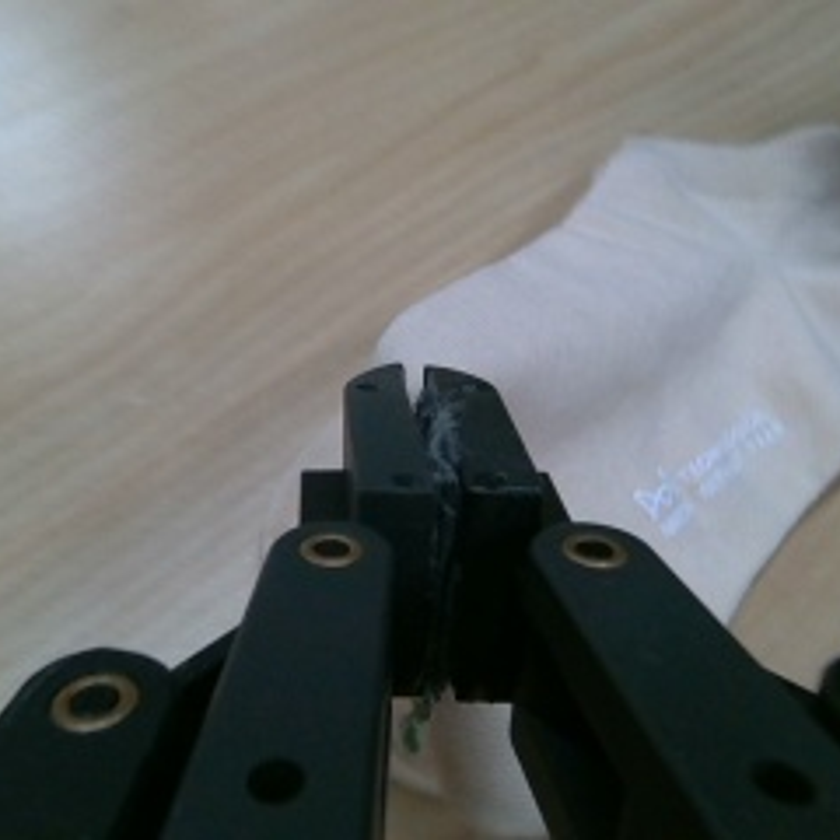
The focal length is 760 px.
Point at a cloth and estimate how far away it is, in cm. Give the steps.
Position in the image: (719, 327)
Endpoints: (574, 210), (835, 479)
Size in the image = √((835 − 574)² + (479 − 210)²) = 375 px
True size ≈ 8.6 cm
Depth = focal length × true size / size in the image = 760 × 8.6 / 375 = 17.4 cm
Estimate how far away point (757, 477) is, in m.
0.158
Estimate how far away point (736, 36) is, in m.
0.253
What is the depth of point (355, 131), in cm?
21.2
